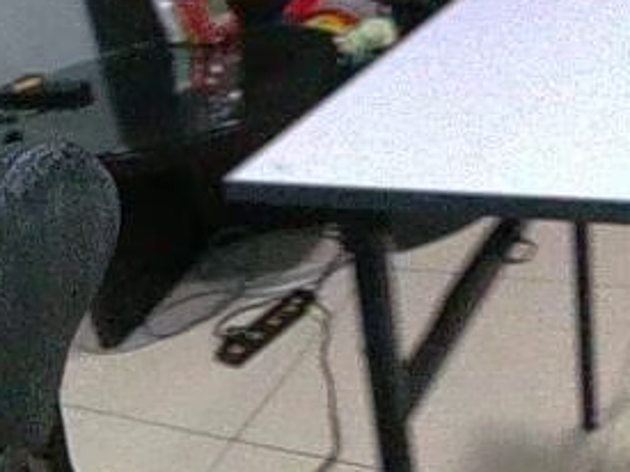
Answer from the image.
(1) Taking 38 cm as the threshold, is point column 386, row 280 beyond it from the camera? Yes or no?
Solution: yes
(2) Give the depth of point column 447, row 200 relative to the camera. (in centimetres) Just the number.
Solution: 57.5
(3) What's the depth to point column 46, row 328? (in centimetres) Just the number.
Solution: 8.3
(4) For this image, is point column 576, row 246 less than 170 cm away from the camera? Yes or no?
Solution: yes
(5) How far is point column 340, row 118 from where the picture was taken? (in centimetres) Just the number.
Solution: 72.3
